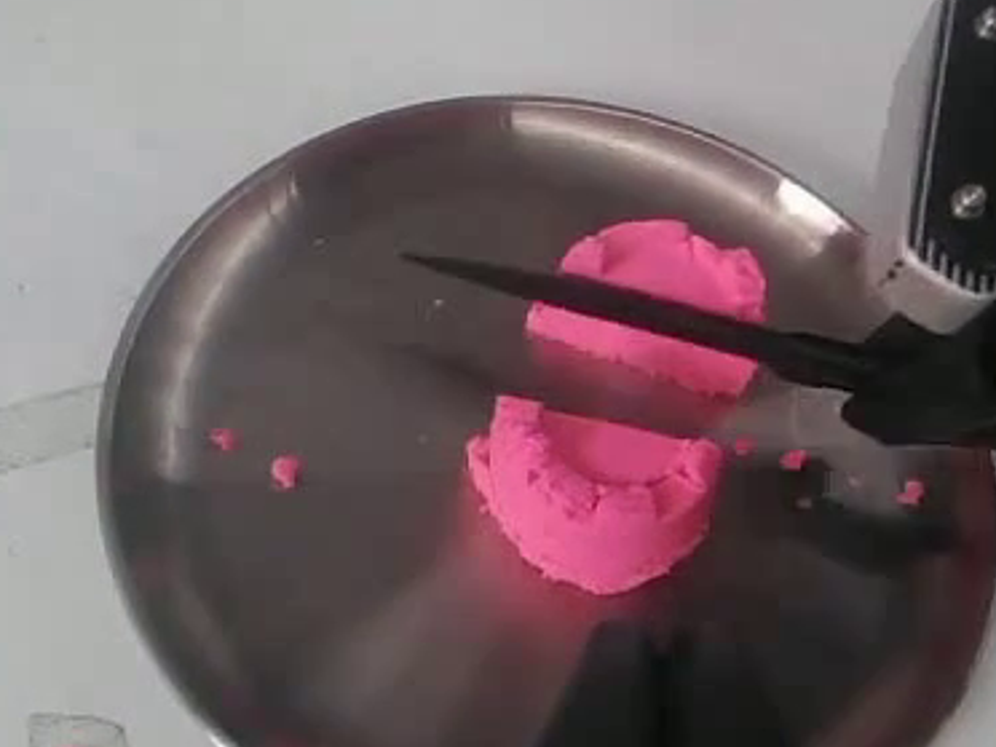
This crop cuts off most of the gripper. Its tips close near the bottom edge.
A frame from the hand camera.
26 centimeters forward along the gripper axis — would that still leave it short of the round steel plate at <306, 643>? no
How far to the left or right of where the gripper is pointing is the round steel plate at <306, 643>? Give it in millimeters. left: 90 millimeters
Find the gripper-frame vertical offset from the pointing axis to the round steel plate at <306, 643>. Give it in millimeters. down: 114 millimeters
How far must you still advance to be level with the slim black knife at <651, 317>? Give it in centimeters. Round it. about 22 centimeters
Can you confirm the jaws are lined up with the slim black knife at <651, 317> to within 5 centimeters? yes
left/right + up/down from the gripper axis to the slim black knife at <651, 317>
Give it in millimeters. left: 1 millimeter and down: 35 millimeters
